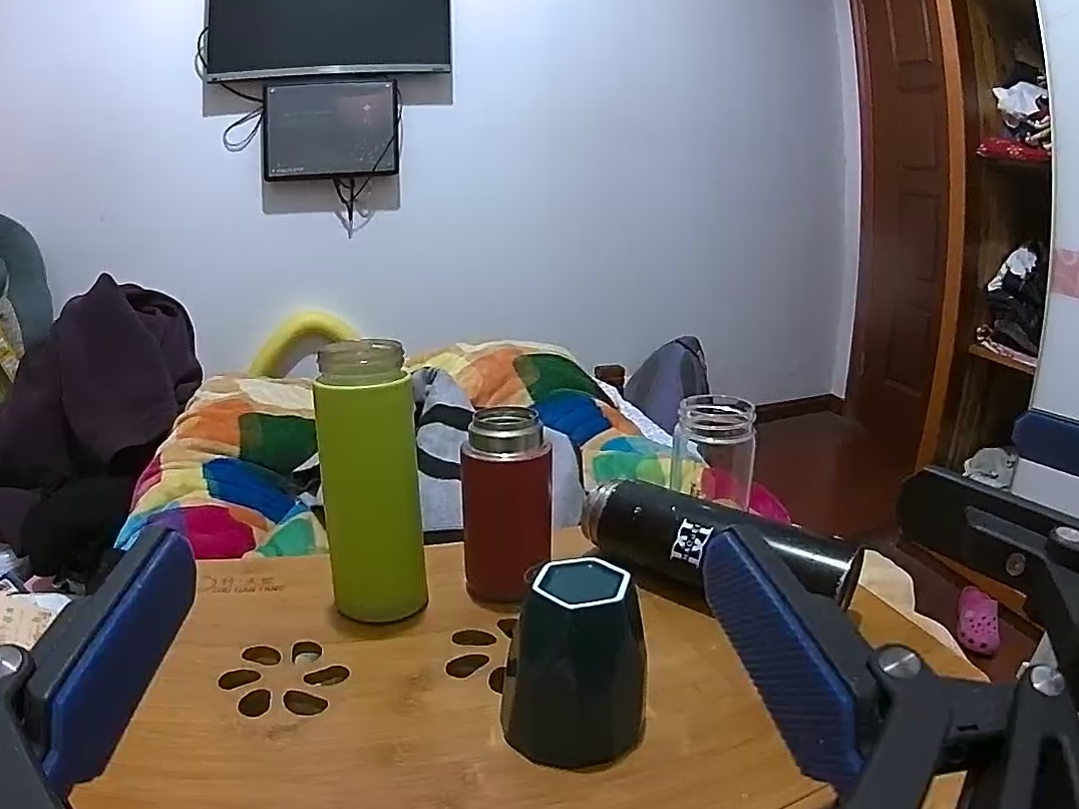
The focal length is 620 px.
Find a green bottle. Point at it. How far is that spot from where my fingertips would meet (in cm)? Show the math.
Where the fingertips would meet: at (451, 516), depth ≈ 13.1 cm
Green bottle: at (364, 388), depth ≈ 35.2 cm
Forward = object depth − fingertip depth = 35.2 − 13.1 = 22.1 cm
Right of the fingertips ≈ -5.1 cm
Down from the fingertips ≈ -1.6 cm
Total distance = √(forward² + right² + down²) = √(22.1² + (-5.1)² + (-1.6)²) = 22.7 cm
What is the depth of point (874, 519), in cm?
158.1
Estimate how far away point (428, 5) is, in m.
1.682
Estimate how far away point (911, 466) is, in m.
1.906
